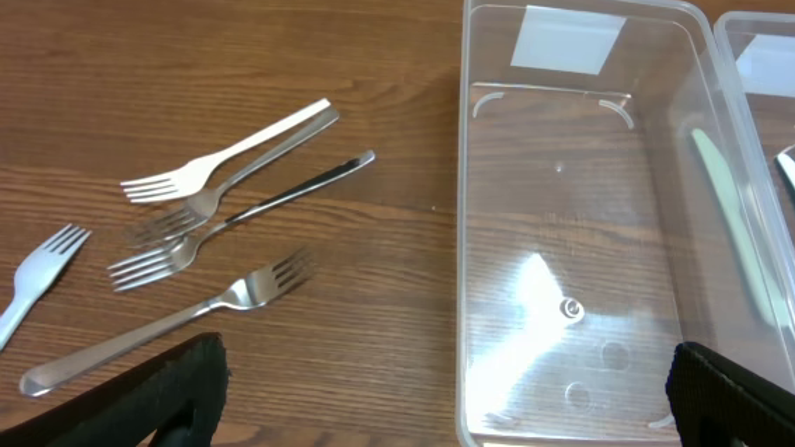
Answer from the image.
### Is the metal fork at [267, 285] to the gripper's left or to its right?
Left.

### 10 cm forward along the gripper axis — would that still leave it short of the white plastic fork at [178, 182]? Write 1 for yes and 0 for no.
1

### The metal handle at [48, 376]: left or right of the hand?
Left.

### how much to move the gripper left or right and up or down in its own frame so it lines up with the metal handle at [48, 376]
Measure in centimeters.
Left: 25.0 cm and down: 15.2 cm.

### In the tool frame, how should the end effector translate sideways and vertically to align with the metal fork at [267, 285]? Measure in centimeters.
Left: 12.7 cm and down: 12.2 cm.

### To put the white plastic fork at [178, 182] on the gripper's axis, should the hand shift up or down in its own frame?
Down.

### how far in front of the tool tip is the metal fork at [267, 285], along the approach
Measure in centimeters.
18.6 cm.

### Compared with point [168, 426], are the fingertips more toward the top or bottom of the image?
Top.

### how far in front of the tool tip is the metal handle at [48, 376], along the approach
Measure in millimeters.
132 mm.

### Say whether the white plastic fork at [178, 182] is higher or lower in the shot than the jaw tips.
Higher.

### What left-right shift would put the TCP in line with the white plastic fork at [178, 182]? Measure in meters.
Left: 0.207 m.

